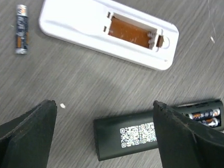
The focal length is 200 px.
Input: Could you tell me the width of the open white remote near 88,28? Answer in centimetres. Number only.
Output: 4.9
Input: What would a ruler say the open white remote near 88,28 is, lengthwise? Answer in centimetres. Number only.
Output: 12.9
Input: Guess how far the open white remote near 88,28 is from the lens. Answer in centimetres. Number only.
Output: 17.7
